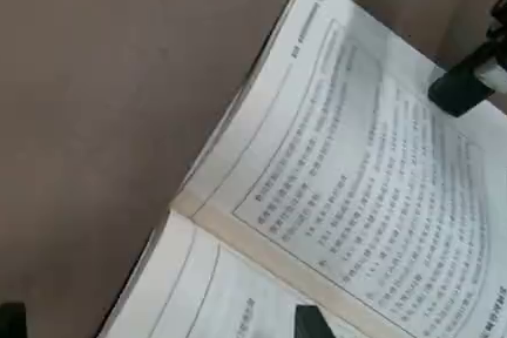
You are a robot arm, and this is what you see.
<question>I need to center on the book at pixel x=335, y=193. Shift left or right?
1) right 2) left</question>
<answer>1</answer>
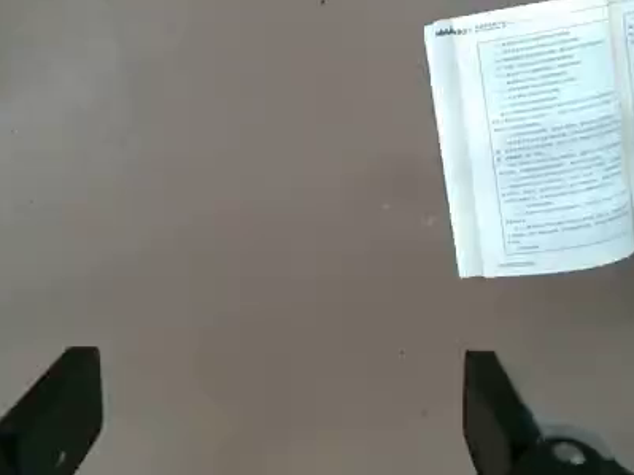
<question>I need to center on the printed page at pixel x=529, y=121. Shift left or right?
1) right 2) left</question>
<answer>1</answer>
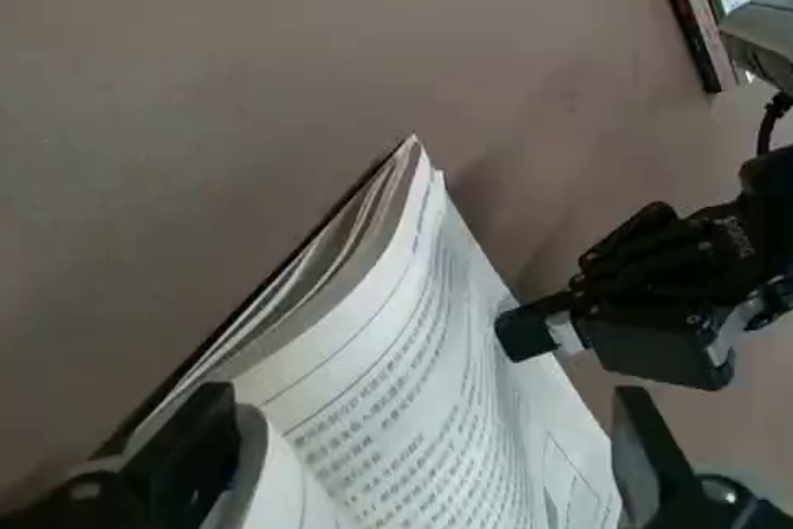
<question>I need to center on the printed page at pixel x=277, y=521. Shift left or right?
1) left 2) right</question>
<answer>1</answer>
